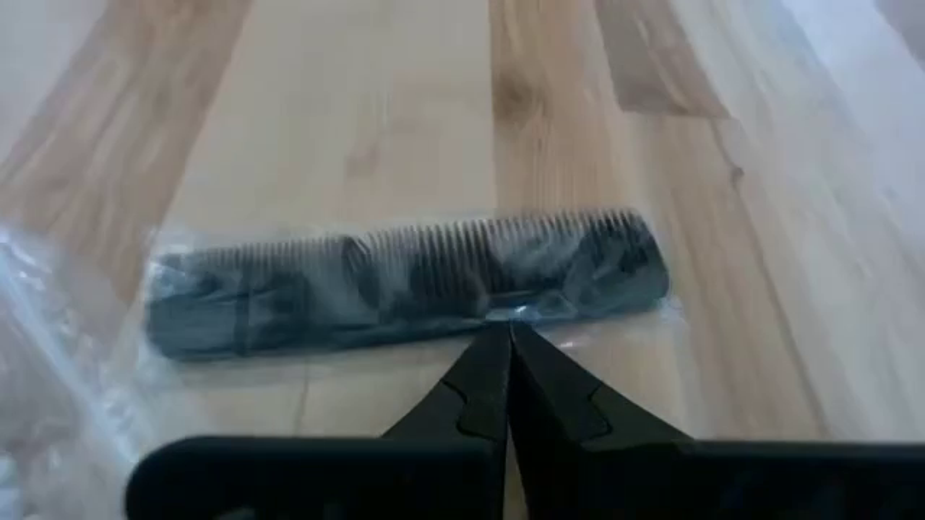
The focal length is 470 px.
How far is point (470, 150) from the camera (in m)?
0.139
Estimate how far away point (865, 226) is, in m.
0.137
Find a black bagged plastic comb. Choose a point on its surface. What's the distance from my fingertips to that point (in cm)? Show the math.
Where the fingertips would meet: pixel (508, 341), depth ≈ 10.9 cm
Black bagged plastic comb: pixel (406, 283), depth ≈ 11.4 cm
Ahead = object depth − fingertip depth = 11.4 − 10.9 = 0.5 cm
Right of the fingertips ≈ -2.4 cm
Down from the fingertips ≈ -1.3 cm
Straight-line distance = √(ahead² + right² + down²) = √(0.5² + (-2.4)² + (-1.3)²) = 2.8 cm
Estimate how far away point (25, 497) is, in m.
0.081
